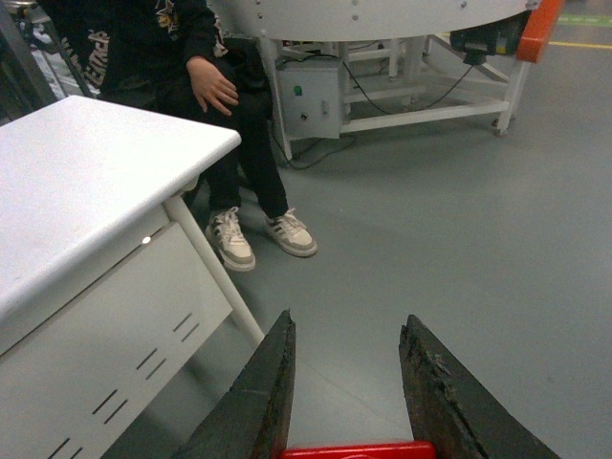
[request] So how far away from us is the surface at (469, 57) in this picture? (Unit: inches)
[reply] Around 67.4 in.
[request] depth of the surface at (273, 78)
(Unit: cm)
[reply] Around 159.9 cm.
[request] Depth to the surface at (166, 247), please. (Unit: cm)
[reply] Around 72.9 cm.
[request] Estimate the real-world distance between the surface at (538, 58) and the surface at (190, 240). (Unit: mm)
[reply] Around 1599 mm.
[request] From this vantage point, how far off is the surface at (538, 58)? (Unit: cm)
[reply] Around 155.9 cm.
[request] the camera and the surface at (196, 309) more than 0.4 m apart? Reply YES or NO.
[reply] YES.
